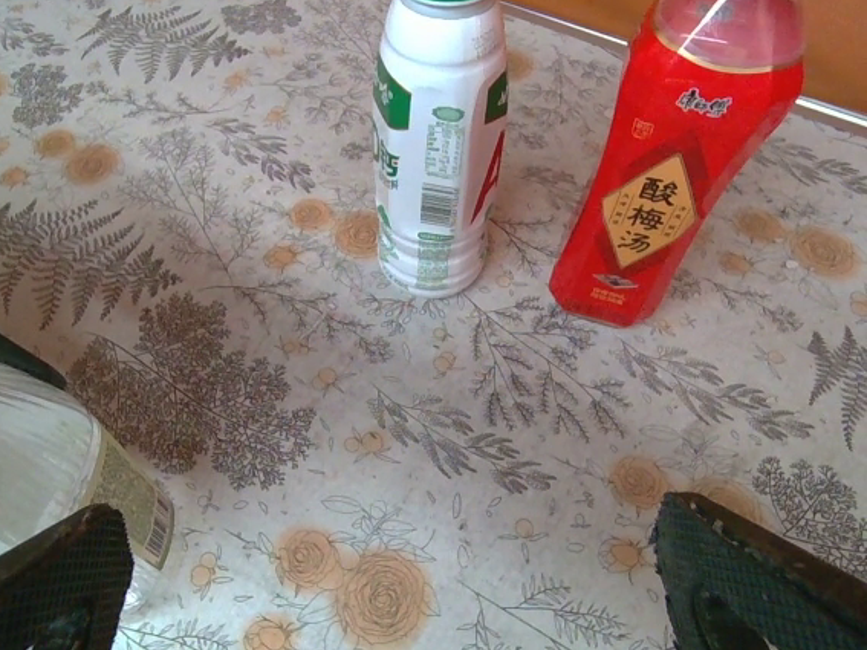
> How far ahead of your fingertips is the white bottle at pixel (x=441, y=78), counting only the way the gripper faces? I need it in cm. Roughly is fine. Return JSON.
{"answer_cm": 18}
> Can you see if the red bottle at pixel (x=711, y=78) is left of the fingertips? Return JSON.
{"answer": false}
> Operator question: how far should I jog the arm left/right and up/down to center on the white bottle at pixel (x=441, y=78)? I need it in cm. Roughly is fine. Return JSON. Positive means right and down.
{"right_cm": 2, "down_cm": -5}
